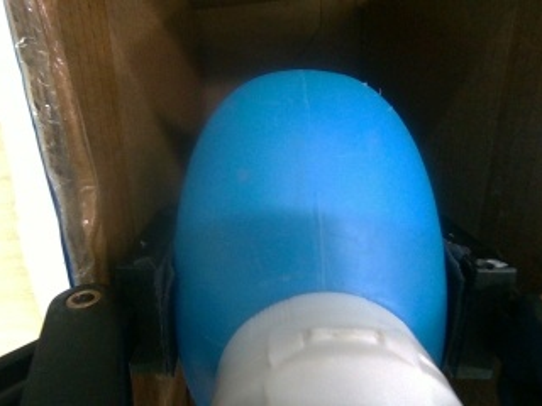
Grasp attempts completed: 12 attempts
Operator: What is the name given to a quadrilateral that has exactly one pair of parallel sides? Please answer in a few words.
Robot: A trapezoid (or trapezium)
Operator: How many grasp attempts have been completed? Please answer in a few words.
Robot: 12 attempts
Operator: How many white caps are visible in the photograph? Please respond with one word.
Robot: One
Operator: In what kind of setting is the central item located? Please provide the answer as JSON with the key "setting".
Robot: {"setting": "inside a cardboard box"}
Operator: With the blue bottle at x=309, y=222 as zero, what's the depth of pixel x=139, y=58?
Robot: About 1.3 inches.
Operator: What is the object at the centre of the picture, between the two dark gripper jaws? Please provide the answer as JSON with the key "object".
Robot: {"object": "blue bottle"}
